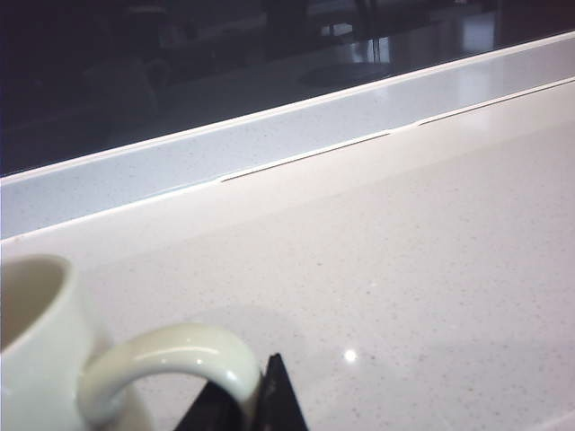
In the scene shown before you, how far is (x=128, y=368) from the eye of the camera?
7.7 centimetres

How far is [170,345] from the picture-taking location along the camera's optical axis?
7.8cm

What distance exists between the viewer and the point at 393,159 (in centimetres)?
39.2

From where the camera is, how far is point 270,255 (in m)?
0.279

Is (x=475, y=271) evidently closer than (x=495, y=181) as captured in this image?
Yes

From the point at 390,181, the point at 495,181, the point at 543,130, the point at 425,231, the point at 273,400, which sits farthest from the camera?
the point at 543,130

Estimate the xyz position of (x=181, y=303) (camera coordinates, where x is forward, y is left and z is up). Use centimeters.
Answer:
(24.8, 6.8, -5.4)

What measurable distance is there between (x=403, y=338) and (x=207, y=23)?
1.102ft

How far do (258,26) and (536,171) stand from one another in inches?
11.13

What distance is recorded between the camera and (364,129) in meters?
0.449

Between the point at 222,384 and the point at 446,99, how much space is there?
0.462 metres

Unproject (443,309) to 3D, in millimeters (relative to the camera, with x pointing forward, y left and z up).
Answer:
(204, -75, -47)

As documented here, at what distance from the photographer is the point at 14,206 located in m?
0.375

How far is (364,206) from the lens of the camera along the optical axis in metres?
0.315

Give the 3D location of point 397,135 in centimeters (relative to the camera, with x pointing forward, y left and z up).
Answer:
(45.2, -11.6, 8.8)

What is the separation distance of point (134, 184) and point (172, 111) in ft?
0.268

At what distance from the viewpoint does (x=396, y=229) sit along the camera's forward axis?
0.914ft

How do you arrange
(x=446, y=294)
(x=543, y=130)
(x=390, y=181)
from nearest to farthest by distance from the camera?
1. (x=446, y=294)
2. (x=390, y=181)
3. (x=543, y=130)

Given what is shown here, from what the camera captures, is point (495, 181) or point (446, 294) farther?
point (495, 181)

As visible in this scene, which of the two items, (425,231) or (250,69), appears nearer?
(425,231)

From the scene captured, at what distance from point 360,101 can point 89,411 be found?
1.332 feet

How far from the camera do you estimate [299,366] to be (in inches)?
7.40

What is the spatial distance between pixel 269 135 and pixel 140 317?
236mm
